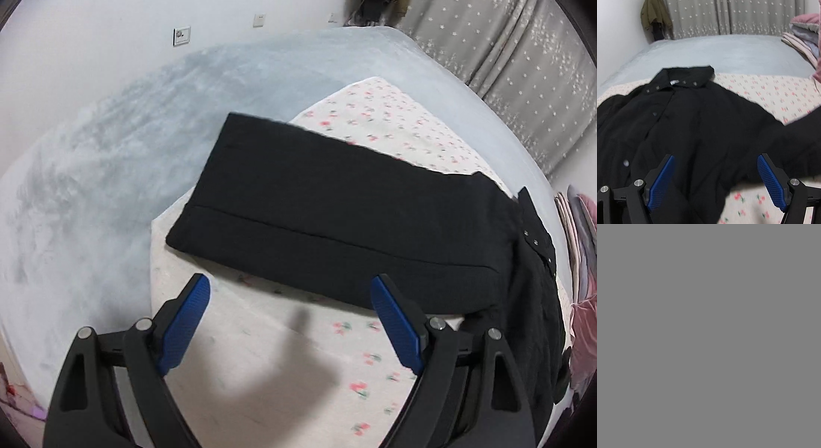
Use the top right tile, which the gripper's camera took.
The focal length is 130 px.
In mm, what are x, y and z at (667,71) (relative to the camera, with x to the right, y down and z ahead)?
(-182, -177, 533)

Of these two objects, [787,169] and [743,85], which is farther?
[743,85]

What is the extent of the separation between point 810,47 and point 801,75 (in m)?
0.28

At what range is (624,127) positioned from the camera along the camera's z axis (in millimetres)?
321

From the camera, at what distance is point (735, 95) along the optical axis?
1.107 ft

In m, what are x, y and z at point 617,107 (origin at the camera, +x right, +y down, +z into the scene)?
(-0.332, -0.020, 0.396)

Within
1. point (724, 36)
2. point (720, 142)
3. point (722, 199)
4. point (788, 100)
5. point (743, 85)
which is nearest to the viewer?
point (722, 199)

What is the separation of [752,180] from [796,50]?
93.7cm

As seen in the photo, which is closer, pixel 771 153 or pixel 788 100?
pixel 771 153

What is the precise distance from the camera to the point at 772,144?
8.68 inches

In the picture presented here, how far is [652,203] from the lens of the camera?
0.06 m

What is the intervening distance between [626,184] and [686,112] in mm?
227

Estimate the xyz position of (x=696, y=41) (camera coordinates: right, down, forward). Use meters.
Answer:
(-0.114, -0.619, 1.037)

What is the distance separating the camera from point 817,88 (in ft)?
1.20

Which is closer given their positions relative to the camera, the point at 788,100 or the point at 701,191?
the point at 701,191

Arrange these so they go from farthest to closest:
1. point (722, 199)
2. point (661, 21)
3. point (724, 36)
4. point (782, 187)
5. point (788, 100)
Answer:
point (661, 21) → point (724, 36) → point (788, 100) → point (722, 199) → point (782, 187)

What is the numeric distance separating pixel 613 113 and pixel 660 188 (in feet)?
1.41

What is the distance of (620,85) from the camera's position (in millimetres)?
641

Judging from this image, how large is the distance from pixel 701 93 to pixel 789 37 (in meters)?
0.89

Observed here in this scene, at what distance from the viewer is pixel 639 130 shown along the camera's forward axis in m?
0.30

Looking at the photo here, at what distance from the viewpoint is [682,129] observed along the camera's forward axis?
28.6cm

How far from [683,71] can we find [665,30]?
6.679ft

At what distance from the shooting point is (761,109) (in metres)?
0.30
